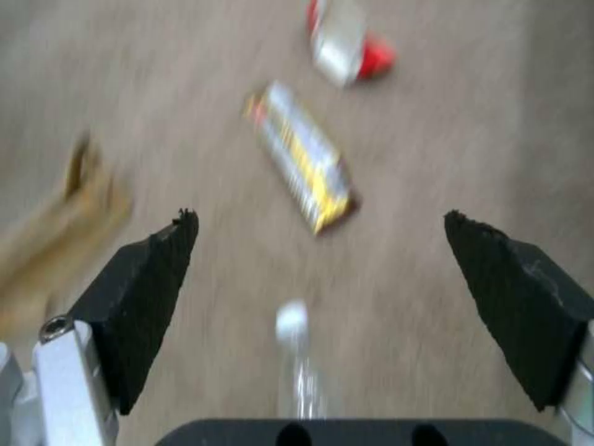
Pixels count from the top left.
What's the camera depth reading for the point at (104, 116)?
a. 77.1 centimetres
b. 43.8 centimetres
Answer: b
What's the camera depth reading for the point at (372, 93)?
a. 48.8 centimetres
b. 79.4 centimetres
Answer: a
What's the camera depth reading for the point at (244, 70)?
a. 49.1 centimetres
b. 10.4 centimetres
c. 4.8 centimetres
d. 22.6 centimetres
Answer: a
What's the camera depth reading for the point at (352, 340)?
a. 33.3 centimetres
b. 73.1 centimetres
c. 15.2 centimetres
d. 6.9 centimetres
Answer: a
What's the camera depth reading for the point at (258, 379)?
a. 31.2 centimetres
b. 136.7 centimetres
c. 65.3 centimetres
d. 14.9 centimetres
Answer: a
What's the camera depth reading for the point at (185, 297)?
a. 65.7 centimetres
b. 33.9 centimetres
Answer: b
